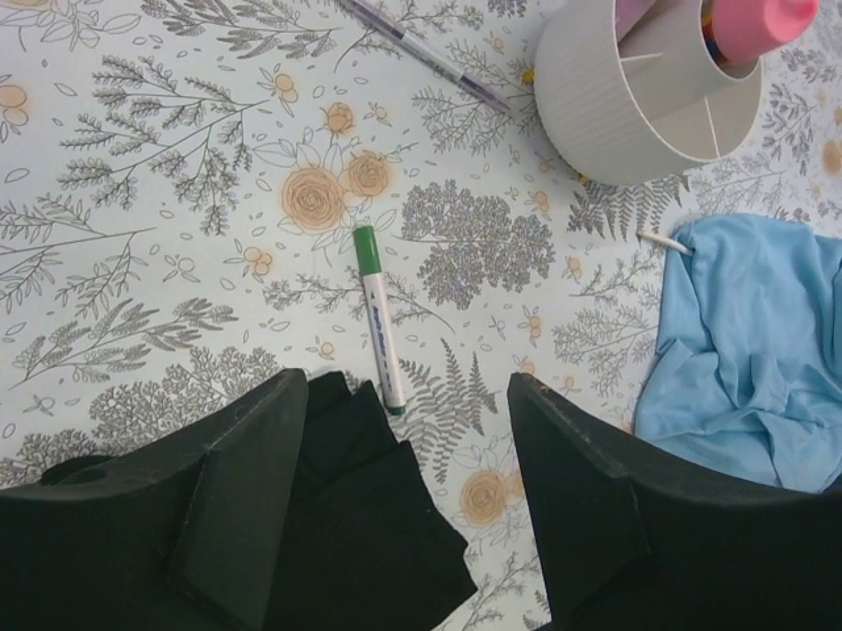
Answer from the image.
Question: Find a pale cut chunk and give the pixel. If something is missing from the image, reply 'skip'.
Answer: skip

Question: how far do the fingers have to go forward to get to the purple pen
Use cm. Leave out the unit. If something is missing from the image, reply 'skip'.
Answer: 27.8

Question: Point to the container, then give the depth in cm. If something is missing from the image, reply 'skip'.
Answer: 592,118, 33.6cm

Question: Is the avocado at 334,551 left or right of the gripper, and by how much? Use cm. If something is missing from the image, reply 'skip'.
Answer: skip

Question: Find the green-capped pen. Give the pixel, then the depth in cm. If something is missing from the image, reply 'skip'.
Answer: 378,320, 32.8cm

